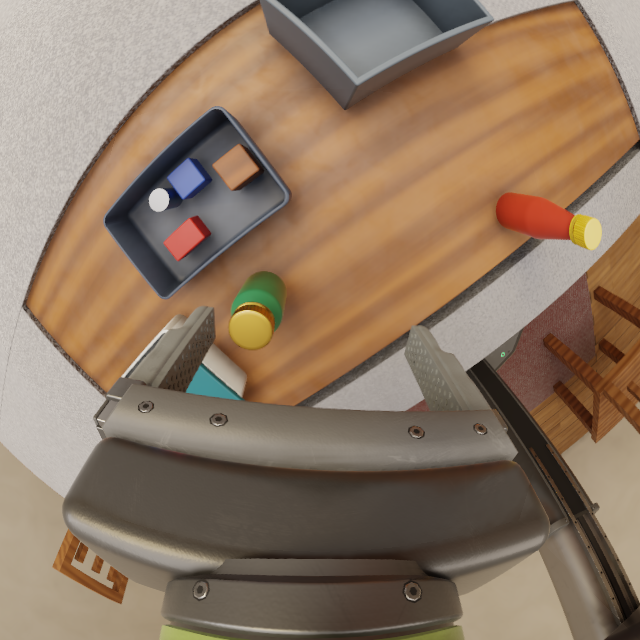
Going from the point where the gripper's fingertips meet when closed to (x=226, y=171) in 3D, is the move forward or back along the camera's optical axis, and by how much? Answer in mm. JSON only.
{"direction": "forward", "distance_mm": 62}

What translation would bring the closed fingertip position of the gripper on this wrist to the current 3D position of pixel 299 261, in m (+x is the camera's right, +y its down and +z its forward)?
(-0.017, -0.067, 0.138)

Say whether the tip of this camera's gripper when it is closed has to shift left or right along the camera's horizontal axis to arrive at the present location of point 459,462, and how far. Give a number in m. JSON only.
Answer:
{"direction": "right", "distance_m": 0.039}

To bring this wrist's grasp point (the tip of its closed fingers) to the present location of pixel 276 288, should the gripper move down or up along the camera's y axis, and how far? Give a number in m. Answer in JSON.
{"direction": "up", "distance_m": 0.036}

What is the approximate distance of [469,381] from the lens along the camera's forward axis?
115 millimetres

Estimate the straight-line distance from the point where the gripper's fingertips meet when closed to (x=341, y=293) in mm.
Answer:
162

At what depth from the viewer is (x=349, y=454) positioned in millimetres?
62

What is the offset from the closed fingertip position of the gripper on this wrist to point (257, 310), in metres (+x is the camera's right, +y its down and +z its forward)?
(-0.045, -0.014, 0.064)

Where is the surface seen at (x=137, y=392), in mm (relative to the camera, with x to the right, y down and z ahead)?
(-51, 20, 70)

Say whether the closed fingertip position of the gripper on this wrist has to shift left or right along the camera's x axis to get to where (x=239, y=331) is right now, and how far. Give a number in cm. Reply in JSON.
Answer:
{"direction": "left", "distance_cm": 6.1}

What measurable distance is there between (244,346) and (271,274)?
91mm

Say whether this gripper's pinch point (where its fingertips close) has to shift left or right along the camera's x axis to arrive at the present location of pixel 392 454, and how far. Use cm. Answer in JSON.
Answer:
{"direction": "right", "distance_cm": 2.1}

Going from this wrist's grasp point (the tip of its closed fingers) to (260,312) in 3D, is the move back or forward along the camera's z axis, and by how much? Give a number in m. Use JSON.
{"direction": "forward", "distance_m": 0.064}

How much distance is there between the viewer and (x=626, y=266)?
1.052m

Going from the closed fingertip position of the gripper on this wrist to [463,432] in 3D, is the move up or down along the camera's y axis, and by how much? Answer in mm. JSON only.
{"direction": "down", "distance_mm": 24}

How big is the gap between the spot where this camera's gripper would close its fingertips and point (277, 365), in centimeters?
20.6

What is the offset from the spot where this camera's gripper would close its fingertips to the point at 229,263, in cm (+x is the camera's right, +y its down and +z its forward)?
(-9.2, -6.7, 13.6)

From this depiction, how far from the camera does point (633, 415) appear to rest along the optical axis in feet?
1.991

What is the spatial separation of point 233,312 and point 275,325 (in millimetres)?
39

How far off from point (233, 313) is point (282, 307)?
4.9cm
